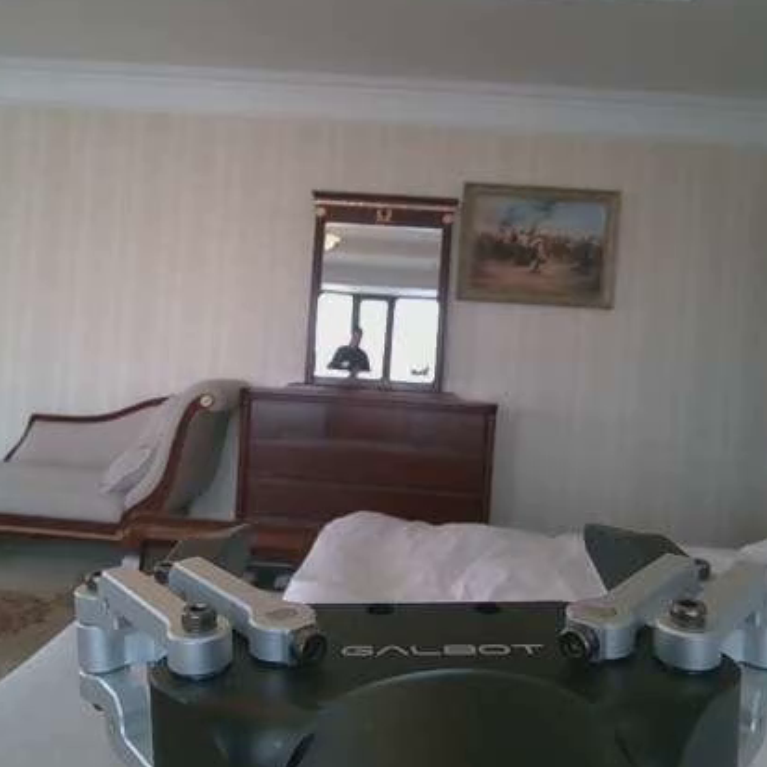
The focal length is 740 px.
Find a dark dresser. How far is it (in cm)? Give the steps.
Pixel: (329, 454)
Opposite edges: (240, 471), (491, 471)
Apparent span = 491 - 240 = 251 px
Actual span ≈ 111.4 cm
Distance = focal length × actual span / apparent span = 740 × 111.4 / 251 = 328.4 cm
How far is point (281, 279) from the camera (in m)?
3.72
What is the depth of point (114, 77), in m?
3.73
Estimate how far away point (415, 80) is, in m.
3.66
